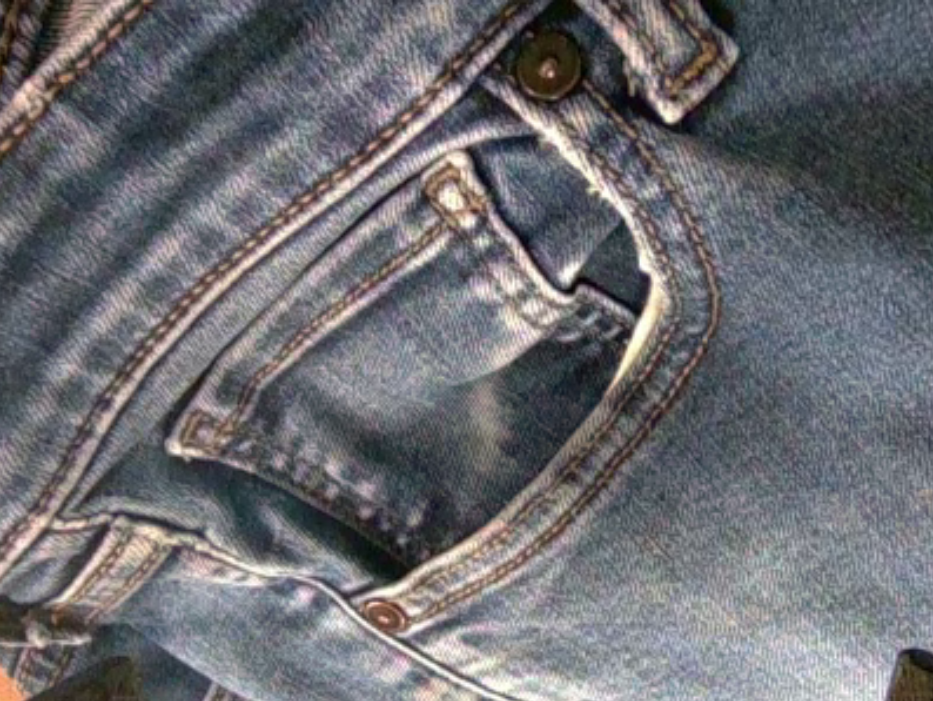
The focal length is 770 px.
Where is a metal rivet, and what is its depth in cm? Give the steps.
Position in the image: (548, 62)
Opposite edges: (515, 65), (581, 65)
Apparent size = 581 - 515 = 66 px
Real size ≈ 1.3 cm
Depth = focal length × real size / apparent size = 770 × 1.3 / 66 = 15.2 cm
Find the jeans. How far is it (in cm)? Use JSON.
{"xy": [450, 403], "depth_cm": 19.0}
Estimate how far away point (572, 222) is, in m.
0.16
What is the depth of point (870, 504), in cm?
17.6
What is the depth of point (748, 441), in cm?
18.2
